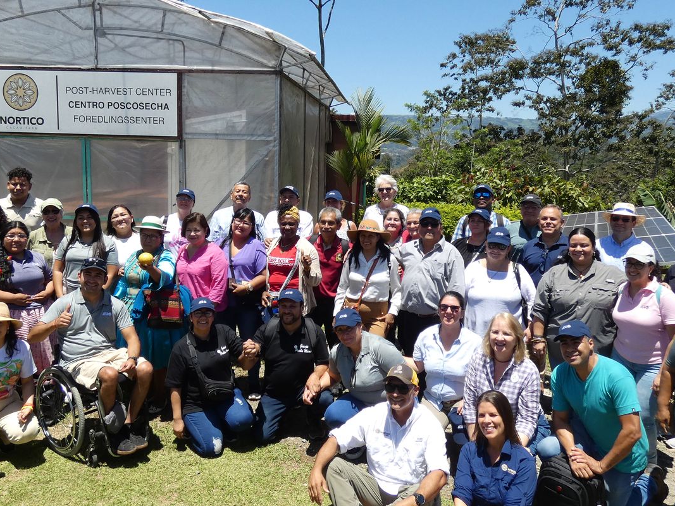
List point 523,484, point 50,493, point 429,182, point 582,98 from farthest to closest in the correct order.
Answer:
point 582,98 → point 429,182 → point 50,493 → point 523,484

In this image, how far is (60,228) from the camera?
5.77 meters

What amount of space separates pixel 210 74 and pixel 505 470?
719cm

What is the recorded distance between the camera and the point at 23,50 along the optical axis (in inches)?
358

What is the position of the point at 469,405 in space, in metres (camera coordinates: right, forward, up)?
(0.93, 4.24, -1.07)

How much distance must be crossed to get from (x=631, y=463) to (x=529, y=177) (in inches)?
519

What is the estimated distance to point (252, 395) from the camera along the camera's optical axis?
5774mm

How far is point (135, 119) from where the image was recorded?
8.86 m

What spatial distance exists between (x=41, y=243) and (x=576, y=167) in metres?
26.7

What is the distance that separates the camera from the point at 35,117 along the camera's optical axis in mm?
8843

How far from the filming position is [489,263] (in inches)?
197

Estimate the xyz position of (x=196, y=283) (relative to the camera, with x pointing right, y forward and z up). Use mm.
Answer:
(-1309, 5530, -279)

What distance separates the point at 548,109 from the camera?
2560 cm

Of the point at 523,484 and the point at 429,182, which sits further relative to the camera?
the point at 429,182

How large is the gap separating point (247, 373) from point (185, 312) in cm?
142

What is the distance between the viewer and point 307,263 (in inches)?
215

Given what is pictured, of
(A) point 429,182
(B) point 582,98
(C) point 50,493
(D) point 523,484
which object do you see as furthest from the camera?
(B) point 582,98

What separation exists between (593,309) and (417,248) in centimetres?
158

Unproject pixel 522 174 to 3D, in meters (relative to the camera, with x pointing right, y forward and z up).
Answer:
(5.39, 17.58, 2.28)

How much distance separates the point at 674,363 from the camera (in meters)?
3.79

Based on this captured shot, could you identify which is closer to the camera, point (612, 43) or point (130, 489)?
point (130, 489)

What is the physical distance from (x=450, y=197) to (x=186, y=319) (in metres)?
12.8

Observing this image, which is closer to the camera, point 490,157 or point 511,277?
point 511,277
